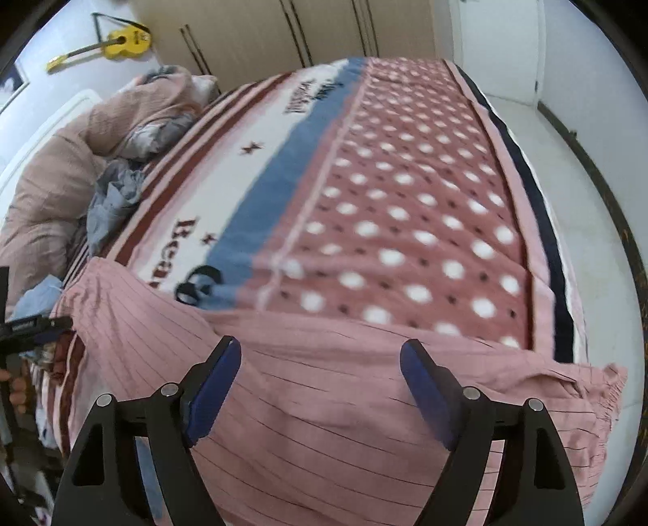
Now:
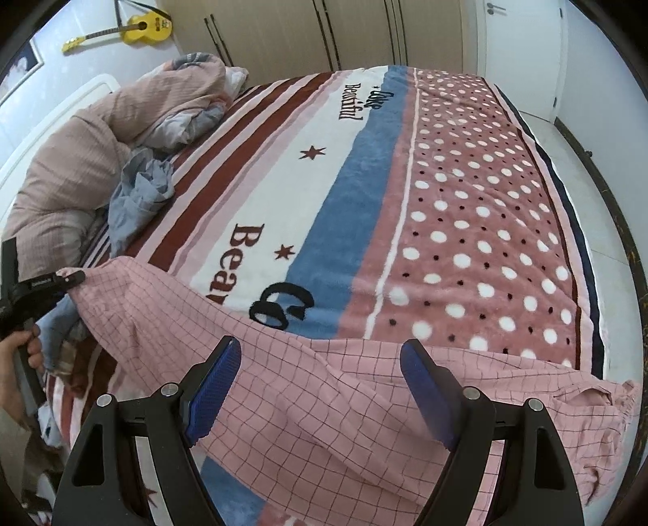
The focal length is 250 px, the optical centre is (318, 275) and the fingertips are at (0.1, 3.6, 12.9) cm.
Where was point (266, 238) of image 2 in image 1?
[198, 229]
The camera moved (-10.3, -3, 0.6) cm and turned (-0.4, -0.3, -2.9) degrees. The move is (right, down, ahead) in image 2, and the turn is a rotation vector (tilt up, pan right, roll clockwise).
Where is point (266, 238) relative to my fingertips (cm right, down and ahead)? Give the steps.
In image 1: (198, 229)
Lens distortion: too large to triangulate
Depth ≈ 32.8 cm
Right of the camera ≈ -7.0 cm
Down from the camera ≈ -4.9 cm
From the fingertips = (right, down, depth) − fingertips = (-7.0, -4.9, 32.8) − (0.1, 3.6, 12.9) = (-7.1, -8.5, 19.9) cm
Would the fingertips close on that exact spot? no
